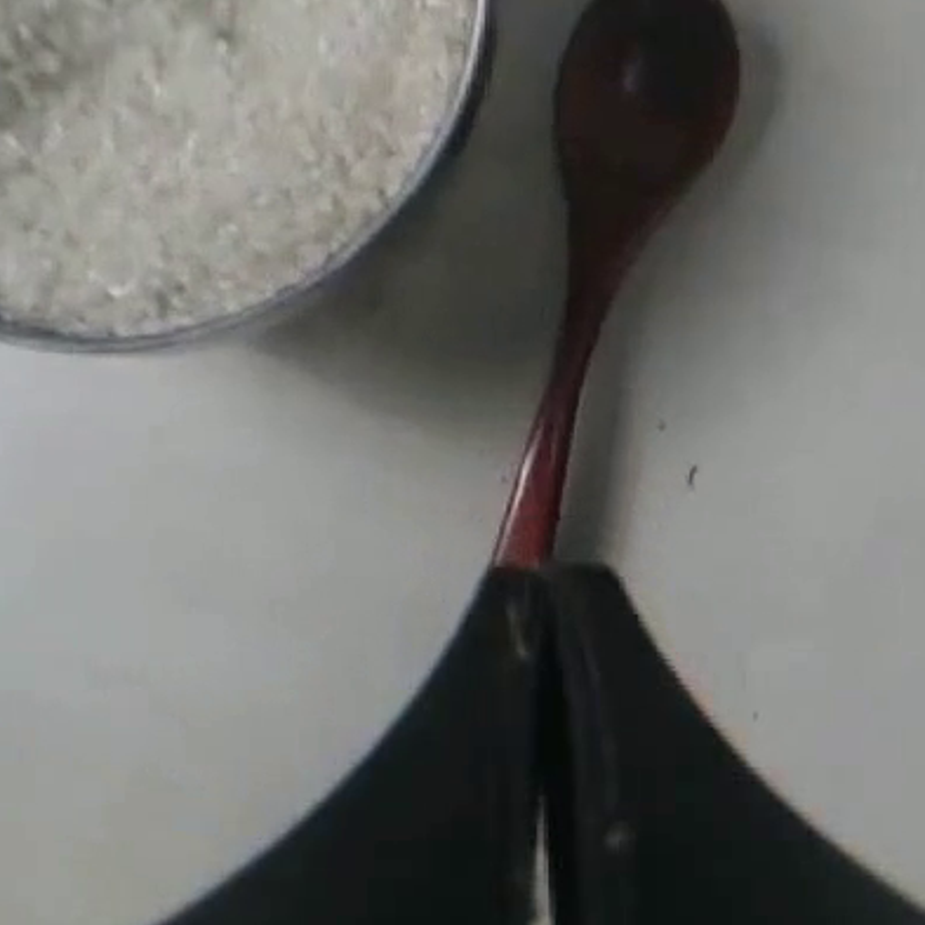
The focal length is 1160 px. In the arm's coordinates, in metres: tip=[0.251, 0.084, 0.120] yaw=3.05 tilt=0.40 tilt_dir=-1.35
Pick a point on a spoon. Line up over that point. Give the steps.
Spoon: pixel (648, 76)
Spot straight below the gripper: (625, 500)
Gap right in the image ≈ 0.004 m
Gap up in the image ≈ 0.092 m
Image right, in the arm's axes = (cos(yaw), sin(yaw)) = (cos(3.05), sin(3.05)) = (-0.996, 0.091)
Image up, in the arm's axes = (-sin(yaw), cos(yaw)) = (-0.091, -0.996)
Move = gap right × image right + gap up × image up = 0.004 × (-0.996, 0.091) + 0.092 × (-0.091, -0.996) = (-0.012, -0.091) m
New position = tip + move = (0.251, 0.084) + (-0.012, -0.091) = (0.239, -0.007) m
Length of the move = √((-0.012)² + (-0.091)²) = 0.092 m
Lined up already (within 0.02 m)? 0.092 ≥ 0.02, so no
